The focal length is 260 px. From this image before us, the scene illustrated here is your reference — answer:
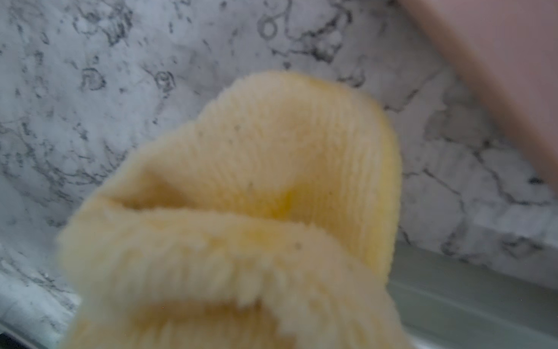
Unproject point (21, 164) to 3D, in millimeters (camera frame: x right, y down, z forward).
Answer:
(-160, -5, 165)

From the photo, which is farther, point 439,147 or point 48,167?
point 48,167

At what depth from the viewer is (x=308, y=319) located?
1.90 inches

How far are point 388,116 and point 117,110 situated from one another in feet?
0.381

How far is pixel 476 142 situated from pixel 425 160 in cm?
1.3

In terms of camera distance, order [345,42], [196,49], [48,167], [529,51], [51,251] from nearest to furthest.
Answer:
[529,51]
[345,42]
[196,49]
[48,167]
[51,251]

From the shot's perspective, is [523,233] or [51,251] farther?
[51,251]

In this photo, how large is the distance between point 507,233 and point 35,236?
268 mm

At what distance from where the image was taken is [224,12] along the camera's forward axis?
0.294 feet

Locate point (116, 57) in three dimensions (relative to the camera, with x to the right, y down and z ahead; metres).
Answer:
(-0.068, -0.046, 0.112)

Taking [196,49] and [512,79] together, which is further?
[196,49]

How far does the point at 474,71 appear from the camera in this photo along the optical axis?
0.207 feet

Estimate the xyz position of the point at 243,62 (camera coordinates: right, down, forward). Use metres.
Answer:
(-0.012, -0.037, 0.093)

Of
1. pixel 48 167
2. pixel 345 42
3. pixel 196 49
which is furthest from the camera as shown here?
pixel 48 167

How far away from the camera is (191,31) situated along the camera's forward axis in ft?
0.317

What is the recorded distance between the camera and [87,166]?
0.141 m

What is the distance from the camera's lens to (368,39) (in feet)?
0.245

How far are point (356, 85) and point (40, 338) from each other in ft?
1.164

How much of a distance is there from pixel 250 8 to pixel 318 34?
0.024m

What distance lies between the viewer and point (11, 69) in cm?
13.9

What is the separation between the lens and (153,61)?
0.107 meters

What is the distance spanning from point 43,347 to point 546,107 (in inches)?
15.68

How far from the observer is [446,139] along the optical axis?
0.242ft
